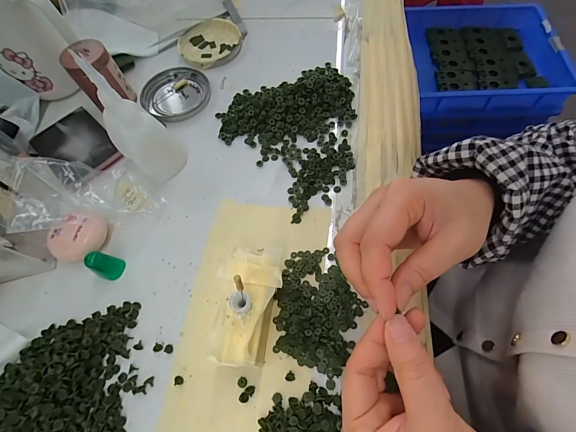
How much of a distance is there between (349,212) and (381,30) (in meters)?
0.26

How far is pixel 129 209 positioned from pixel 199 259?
0.287ft

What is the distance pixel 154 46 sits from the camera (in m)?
0.42

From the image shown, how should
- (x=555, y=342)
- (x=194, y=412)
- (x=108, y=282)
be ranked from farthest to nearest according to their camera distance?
(x=108, y=282) → (x=194, y=412) → (x=555, y=342)

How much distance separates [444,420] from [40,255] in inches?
13.49

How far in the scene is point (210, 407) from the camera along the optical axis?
0.23 m

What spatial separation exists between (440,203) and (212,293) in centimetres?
19.2

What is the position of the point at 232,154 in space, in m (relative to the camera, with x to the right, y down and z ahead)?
(-0.058, -0.065, 0.335)

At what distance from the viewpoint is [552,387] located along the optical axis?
0.18 meters

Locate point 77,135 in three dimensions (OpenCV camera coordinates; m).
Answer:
(-0.232, -0.089, 0.359)

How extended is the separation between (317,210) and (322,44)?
26.4cm

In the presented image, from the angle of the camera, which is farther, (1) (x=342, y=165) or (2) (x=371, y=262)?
(1) (x=342, y=165)

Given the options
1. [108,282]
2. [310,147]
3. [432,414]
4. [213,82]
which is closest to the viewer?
[432,414]

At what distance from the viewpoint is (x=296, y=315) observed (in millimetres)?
246

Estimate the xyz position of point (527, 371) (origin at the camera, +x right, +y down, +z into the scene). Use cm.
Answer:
(16.5, 10.7, 20.1)

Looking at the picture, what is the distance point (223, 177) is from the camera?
1.053ft

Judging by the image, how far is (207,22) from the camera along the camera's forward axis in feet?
1.40

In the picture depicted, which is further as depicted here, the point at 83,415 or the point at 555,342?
the point at 83,415

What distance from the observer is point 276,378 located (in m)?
0.23

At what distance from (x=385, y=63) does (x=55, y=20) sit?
1.139ft

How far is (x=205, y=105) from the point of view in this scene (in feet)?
1.22

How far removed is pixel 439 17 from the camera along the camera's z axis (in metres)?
0.94

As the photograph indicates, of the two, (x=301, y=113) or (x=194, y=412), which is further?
(x=301, y=113)
